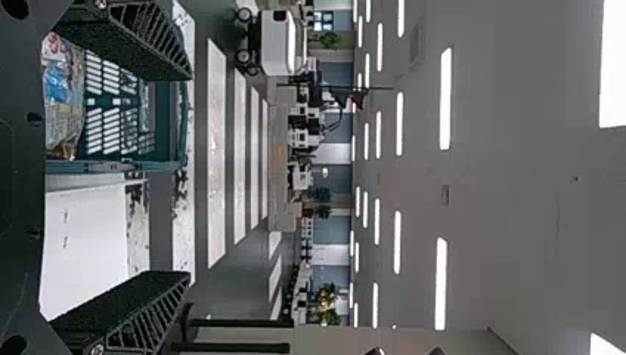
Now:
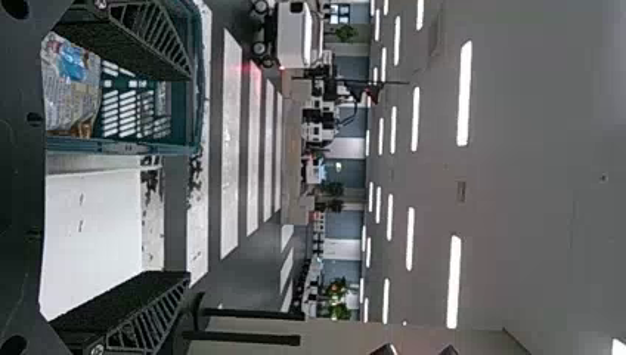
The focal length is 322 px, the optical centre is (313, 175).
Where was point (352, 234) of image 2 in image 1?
[340, 239]
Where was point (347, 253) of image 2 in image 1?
[336, 259]
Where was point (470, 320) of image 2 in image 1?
[457, 321]
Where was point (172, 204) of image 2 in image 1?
[157, 215]
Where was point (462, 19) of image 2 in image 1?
[442, 27]
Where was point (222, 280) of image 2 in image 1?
[210, 289]
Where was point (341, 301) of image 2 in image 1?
[331, 306]
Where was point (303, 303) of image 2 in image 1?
[292, 311]
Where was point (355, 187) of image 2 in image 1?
[342, 192]
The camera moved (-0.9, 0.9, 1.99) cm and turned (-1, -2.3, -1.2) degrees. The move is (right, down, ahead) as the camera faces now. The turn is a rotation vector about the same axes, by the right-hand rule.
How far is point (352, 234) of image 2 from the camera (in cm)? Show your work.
Match in image 1: (340, 239)
Lens distortion: small
Without the rotation = (340, 239) rotated by (1, 2.3, 1.2) degrees = (352, 234)
Parallax in x = 352 - 352 = 0 px, too small to triangulate
Depth ~ 1331.6 cm
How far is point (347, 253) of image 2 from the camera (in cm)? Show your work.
Match in image 1: (336, 259)
Lens distortion: small
Without the rotation = (336, 259) rotated by (1, 2.3, 1.2) degrees = (347, 254)
Parallax in y = 254 - 253 = 1 px, too small to triangulate
Depth ~ 1326.7 cm
